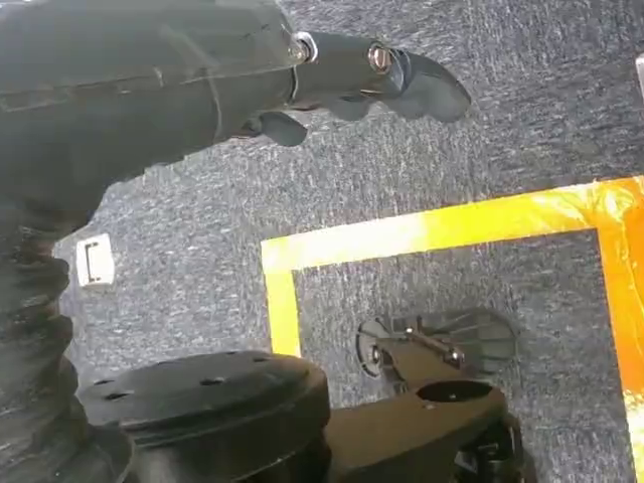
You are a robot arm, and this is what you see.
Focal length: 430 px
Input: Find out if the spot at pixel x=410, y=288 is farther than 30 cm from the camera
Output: Yes
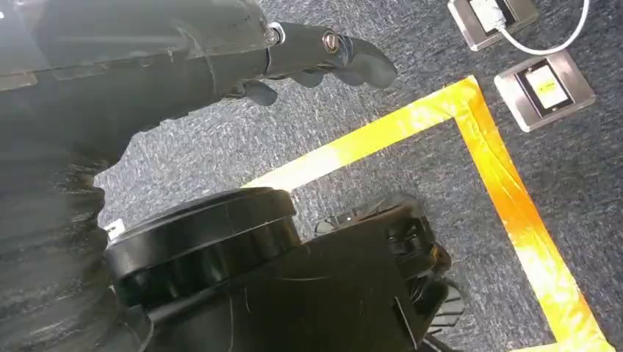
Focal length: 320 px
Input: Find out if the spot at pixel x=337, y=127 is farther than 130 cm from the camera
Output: No
